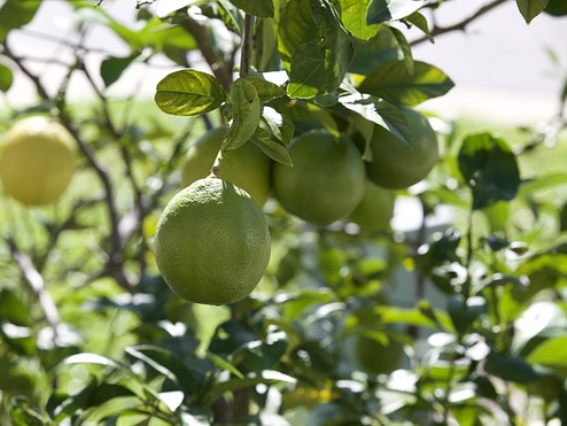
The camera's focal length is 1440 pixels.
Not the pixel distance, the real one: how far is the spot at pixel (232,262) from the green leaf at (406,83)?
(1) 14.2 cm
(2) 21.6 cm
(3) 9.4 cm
(2)

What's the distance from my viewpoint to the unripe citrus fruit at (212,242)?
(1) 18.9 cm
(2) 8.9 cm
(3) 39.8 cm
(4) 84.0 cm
(4)

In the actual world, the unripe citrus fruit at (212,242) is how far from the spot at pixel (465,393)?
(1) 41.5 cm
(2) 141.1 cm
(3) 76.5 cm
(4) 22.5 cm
(1)

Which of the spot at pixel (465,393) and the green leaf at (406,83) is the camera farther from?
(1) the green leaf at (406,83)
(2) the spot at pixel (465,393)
(2)

